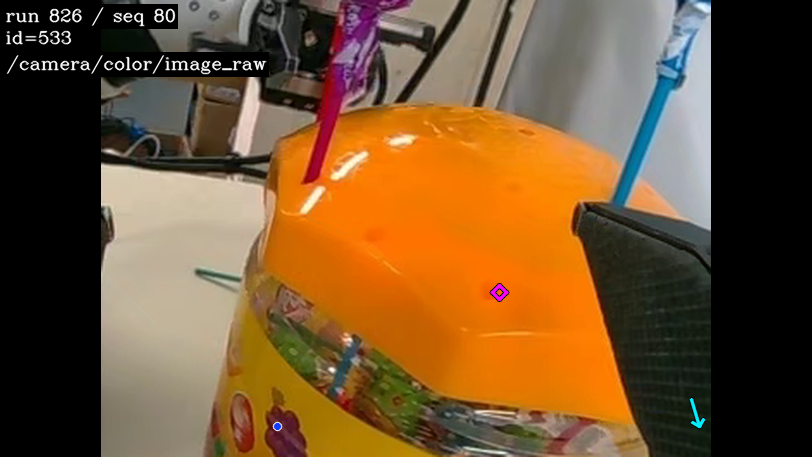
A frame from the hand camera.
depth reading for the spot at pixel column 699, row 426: 79 millimeters
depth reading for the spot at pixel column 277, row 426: 193 millimeters
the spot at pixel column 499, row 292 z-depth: 164 millimeters
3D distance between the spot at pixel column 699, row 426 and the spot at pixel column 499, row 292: 86 millimeters
